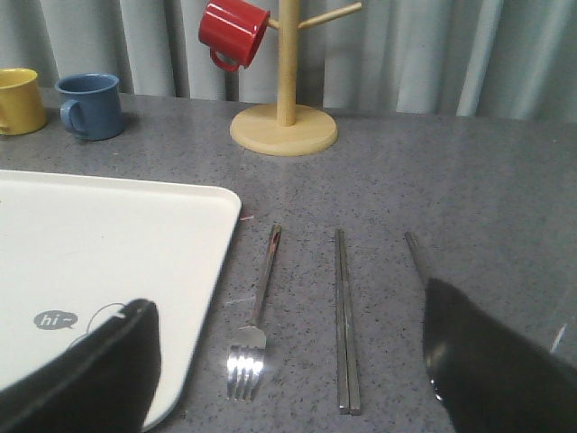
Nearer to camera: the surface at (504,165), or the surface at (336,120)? The surface at (504,165) sits closer.
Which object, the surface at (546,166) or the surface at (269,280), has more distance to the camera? That would be the surface at (546,166).
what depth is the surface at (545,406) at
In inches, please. Its depth is about 2.6 inches.
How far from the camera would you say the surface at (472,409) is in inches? Around 3.7 inches.
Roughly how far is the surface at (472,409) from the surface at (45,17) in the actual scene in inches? They're about 30.7 inches apart.
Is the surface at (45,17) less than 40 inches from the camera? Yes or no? yes
